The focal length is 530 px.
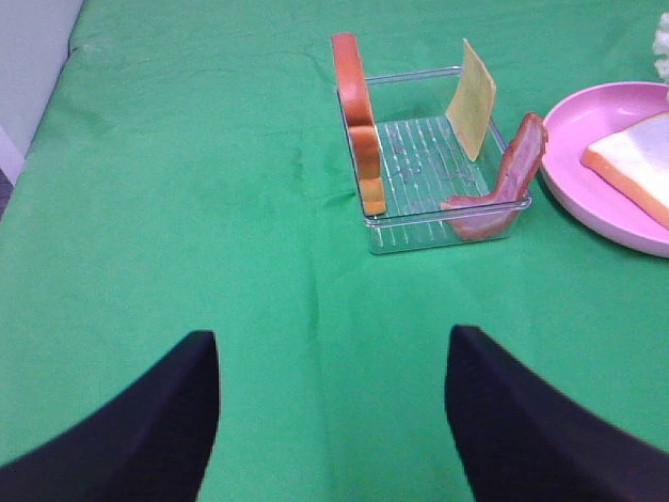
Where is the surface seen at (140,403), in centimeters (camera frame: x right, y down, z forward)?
(-3.1, 2.4, 8.6)

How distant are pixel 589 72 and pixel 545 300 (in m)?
0.321

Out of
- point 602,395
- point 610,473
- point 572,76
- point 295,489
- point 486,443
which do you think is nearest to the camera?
point 610,473

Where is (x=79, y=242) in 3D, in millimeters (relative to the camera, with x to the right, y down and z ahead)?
(-228, -7, 472)

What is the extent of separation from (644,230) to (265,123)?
373 mm

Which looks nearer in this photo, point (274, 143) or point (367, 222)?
point (367, 222)

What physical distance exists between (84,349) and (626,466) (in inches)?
16.11

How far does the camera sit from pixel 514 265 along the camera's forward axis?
43.2cm

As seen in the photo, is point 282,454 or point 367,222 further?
point 367,222

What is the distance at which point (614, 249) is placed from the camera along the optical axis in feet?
1.433

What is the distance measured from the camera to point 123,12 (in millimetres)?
735

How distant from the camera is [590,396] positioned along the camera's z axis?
1.190 feet

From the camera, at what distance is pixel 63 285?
44.4 centimetres

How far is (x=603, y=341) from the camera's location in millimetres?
387

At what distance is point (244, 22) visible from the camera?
2.295 ft

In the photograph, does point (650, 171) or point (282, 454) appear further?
point (650, 171)

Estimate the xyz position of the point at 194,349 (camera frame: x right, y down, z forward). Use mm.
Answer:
(-27, 19, 105)

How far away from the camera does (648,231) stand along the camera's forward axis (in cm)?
43.9

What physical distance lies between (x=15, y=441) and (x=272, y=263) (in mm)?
218

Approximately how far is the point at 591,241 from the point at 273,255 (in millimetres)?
266

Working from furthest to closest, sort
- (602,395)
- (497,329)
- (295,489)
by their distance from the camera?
(497,329)
(602,395)
(295,489)

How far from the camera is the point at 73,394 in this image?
0.383m

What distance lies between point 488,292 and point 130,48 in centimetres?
54.8
